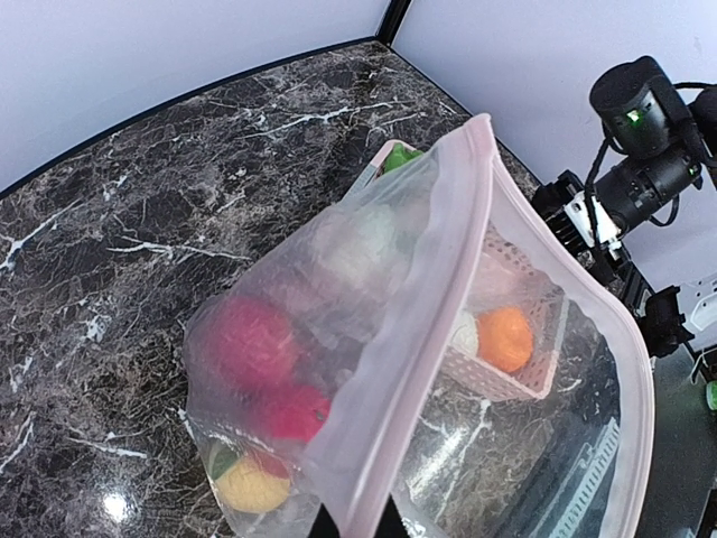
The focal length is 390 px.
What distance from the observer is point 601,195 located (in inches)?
11.09

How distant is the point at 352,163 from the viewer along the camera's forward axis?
1.748 ft

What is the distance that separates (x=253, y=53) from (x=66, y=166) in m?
0.353

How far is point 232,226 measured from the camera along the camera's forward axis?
43.7 cm

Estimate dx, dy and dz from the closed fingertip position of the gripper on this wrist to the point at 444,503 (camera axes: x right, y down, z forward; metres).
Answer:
(0.102, 0.201, 0.268)

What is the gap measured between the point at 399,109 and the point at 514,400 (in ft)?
1.623

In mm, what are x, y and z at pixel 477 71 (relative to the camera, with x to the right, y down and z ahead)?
(258, -399, 669)

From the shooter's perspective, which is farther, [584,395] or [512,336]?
[584,395]

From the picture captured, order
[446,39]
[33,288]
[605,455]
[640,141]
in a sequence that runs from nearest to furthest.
[640,141], [33,288], [605,455], [446,39]

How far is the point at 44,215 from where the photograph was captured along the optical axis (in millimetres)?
369

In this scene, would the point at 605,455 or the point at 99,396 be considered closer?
the point at 99,396

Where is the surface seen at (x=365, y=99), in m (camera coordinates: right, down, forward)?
(0.029, -0.291, 0.610)

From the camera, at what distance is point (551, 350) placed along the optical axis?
389 millimetres

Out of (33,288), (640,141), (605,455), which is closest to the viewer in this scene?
(640,141)

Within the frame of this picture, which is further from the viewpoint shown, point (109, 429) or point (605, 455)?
point (605, 455)

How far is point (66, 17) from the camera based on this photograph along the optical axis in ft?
0.943

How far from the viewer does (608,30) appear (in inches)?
17.71

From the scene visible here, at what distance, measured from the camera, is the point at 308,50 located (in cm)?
65.0

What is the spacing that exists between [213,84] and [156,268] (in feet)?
1.087

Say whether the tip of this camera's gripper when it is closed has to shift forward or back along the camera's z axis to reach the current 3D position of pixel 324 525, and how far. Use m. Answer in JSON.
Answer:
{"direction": "back", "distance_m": 0.030}

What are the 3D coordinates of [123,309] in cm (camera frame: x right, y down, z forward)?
(-23.9, 4.1, 35.9)

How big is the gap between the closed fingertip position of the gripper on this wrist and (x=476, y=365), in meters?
0.310

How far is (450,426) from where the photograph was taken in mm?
403

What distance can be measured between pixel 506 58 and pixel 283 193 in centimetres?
50.6

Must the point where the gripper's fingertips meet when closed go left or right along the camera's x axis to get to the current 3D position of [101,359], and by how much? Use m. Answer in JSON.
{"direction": "left", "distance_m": 0.256}

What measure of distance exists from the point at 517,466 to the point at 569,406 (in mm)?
129
